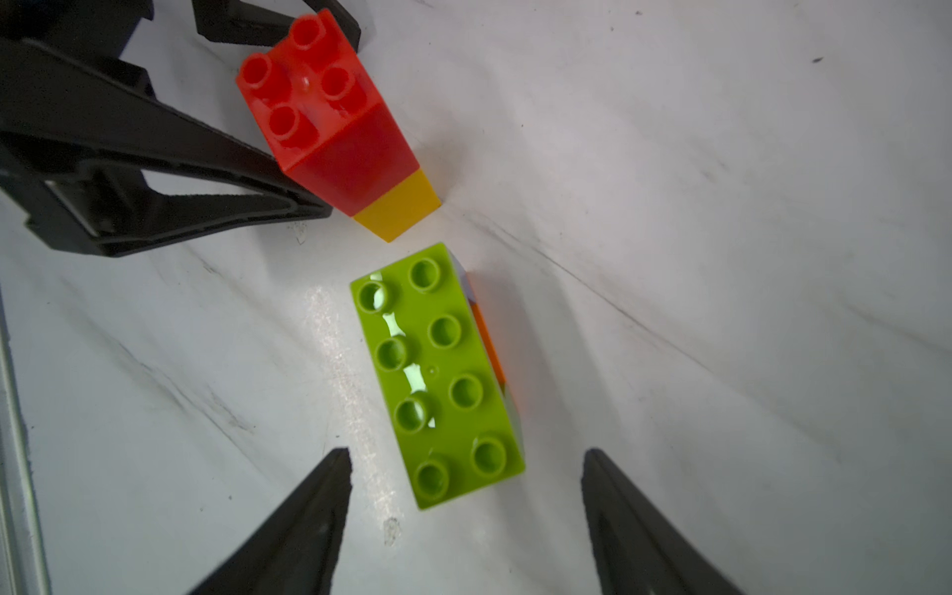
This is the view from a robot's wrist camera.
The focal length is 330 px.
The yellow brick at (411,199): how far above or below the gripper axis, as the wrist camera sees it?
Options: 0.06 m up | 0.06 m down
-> 0.06 m up
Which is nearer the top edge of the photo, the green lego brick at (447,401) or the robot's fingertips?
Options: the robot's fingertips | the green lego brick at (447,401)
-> the green lego brick at (447,401)
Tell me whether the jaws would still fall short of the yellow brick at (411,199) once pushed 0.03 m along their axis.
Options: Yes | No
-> Yes
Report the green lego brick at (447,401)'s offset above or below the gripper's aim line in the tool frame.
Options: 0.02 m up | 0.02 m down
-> 0.02 m up
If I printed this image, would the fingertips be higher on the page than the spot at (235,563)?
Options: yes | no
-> yes
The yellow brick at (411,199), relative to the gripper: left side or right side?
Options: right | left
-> left
